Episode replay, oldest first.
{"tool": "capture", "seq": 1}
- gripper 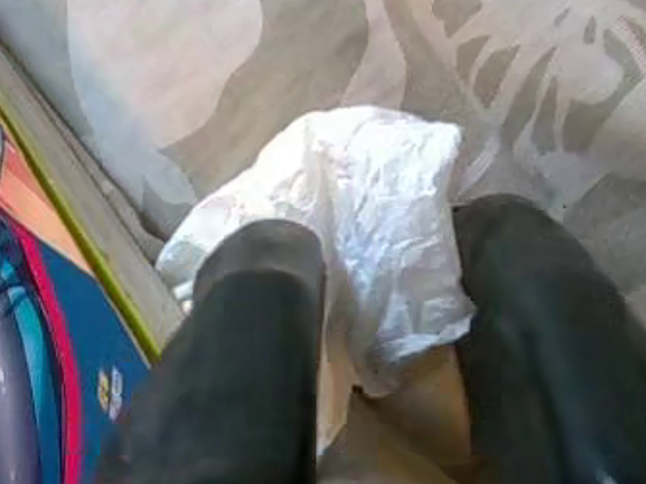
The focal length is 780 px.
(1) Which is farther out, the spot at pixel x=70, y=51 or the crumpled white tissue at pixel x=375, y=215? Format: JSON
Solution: {"answer": "spot at pixel x=70, y=51"}
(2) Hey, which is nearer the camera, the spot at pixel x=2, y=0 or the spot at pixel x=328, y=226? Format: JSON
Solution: {"answer": "spot at pixel x=328, y=226"}
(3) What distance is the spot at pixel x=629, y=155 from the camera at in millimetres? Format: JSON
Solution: {"answer_mm": 96}
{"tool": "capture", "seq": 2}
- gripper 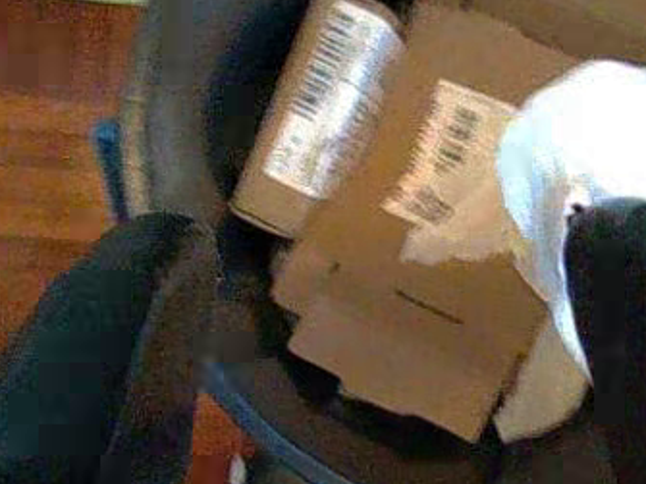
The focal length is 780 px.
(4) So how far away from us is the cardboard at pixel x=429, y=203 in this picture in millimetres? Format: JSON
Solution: {"answer_mm": 374}
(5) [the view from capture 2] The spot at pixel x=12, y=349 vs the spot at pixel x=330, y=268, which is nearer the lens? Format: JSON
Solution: {"answer": "spot at pixel x=12, y=349"}
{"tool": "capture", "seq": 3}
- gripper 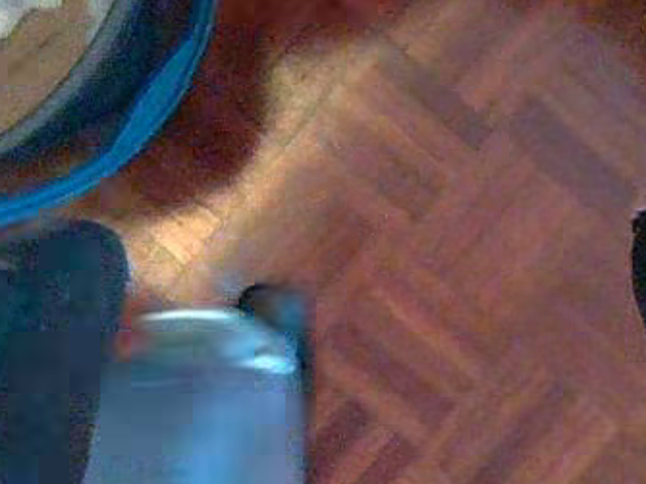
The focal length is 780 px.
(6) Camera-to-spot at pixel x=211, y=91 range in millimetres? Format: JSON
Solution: {"answer_mm": 627}
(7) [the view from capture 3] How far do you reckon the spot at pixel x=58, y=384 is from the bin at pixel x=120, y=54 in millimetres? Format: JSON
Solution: {"answer_mm": 342}
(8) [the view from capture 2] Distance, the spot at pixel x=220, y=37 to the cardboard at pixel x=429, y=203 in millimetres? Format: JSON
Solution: {"answer_mm": 121}
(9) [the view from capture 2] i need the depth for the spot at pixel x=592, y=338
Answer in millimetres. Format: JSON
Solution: {"answer_mm": 96}
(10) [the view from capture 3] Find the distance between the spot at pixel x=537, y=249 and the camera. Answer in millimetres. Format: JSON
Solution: {"answer_mm": 620}
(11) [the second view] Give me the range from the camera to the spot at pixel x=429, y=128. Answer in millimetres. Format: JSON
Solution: {"answer_mm": 376}
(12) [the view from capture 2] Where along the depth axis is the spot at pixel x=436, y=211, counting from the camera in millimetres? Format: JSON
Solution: {"answer_mm": 373}
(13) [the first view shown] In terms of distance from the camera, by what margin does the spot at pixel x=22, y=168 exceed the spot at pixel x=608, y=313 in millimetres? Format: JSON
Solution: {"answer_mm": 56}
